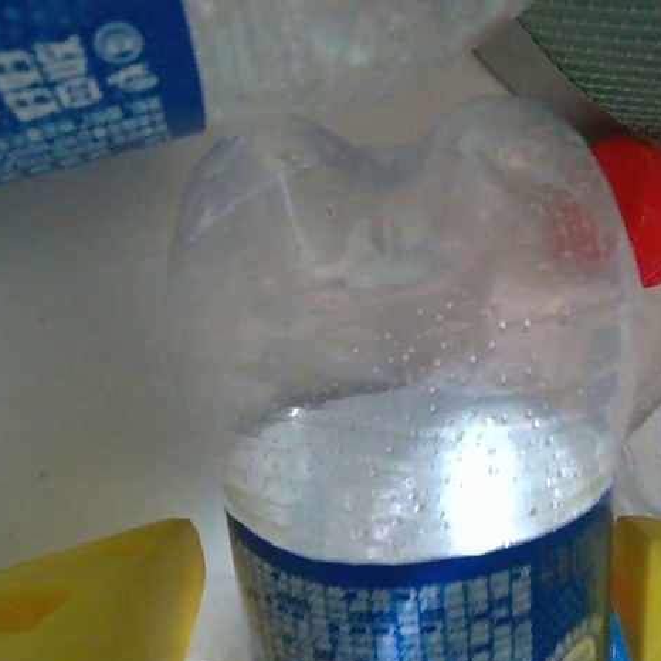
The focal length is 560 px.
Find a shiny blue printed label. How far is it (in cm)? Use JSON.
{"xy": [366, 639], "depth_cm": 6.5}
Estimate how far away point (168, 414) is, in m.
0.097
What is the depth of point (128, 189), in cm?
9.0
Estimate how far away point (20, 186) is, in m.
0.083
